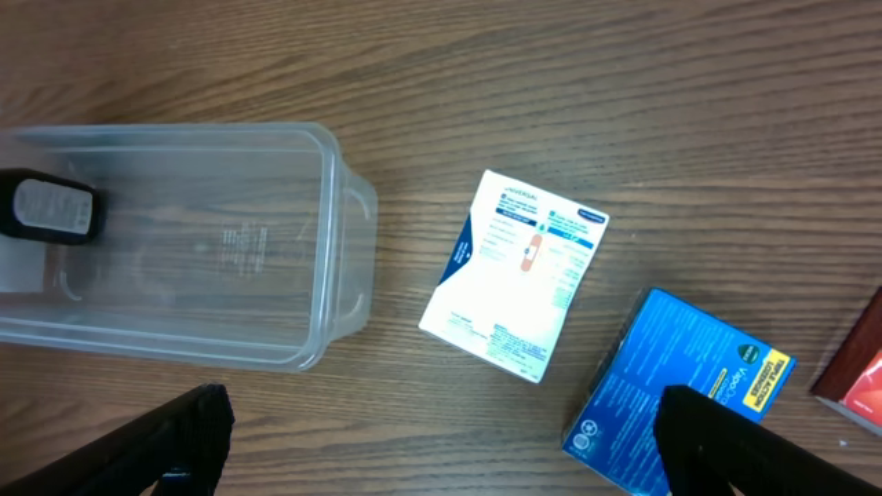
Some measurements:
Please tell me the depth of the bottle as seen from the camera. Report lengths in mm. 343 mm.
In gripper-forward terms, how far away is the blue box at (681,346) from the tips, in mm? 136 mm.
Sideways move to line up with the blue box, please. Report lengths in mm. Right by 139 mm.
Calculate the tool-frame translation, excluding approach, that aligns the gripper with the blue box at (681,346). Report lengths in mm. Right by 139 mm, down by 86 mm.
